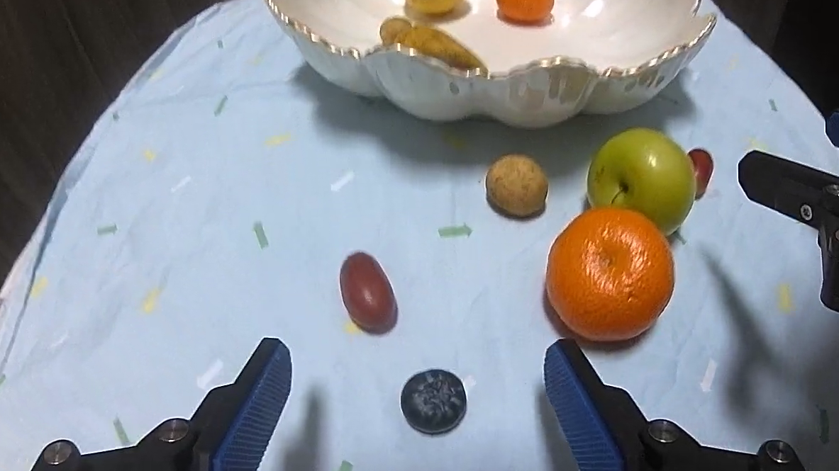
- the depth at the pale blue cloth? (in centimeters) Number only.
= 19.9
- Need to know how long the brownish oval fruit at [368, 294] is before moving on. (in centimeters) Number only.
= 3.2
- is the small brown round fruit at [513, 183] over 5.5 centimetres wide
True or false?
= False.
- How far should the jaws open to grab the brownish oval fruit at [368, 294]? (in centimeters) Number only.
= 1.9
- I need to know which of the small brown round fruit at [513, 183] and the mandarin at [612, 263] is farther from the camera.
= small brown round fruit
